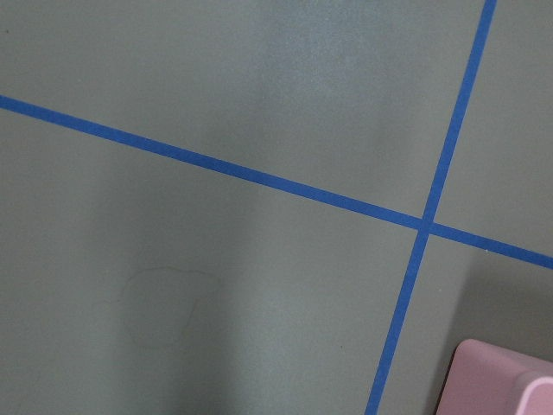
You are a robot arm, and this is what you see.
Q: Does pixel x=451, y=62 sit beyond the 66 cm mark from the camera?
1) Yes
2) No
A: 2) No
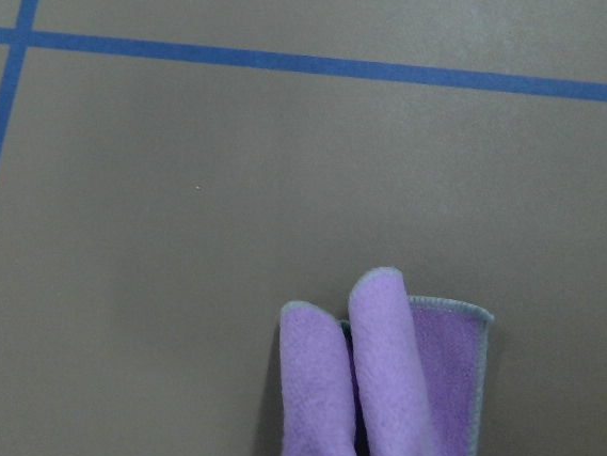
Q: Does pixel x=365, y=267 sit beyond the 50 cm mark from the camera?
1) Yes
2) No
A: 2) No
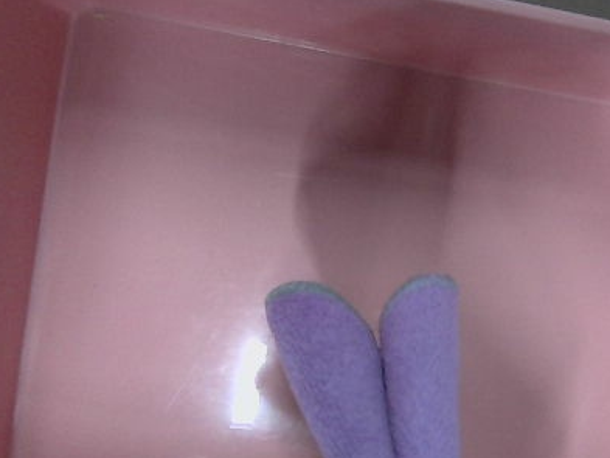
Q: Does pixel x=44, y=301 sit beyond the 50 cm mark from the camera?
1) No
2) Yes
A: 1) No
